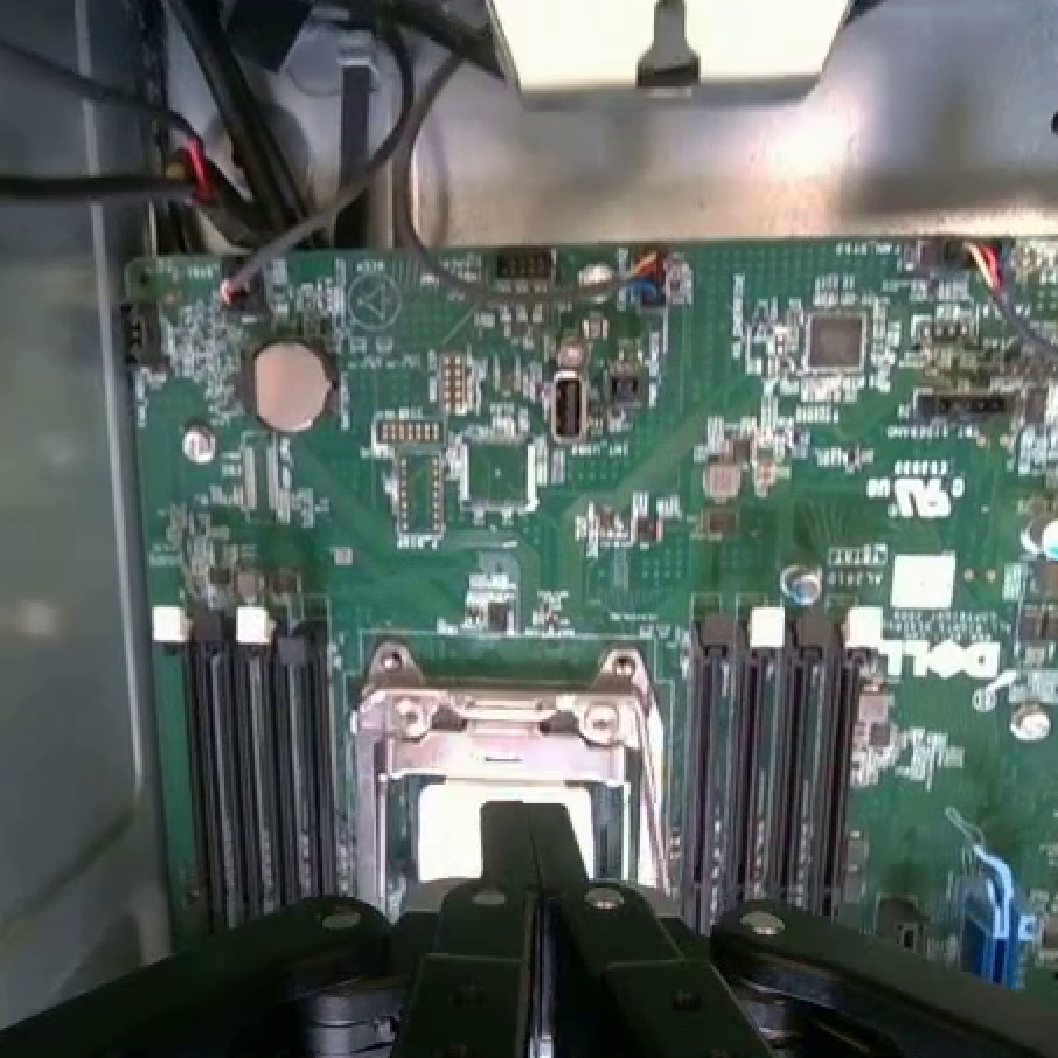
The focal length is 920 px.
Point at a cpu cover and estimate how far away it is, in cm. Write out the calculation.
Position in the image: (496, 713)
Edge pixels: (355, 777), (663, 767)
Apparent size = sqrt((663 - 355)**2 + (777 - 767)**2) = 308 px
Actual size ~ 7.5 cm
Depth = focal length * actual size / apparent size = 920 * 7.5 / 308 = 22.4 cm
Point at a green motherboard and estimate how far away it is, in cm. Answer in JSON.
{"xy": [753, 468], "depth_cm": 20.6}
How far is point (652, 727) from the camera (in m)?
0.218
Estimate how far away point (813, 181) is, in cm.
20.5
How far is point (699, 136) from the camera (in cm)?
20.6
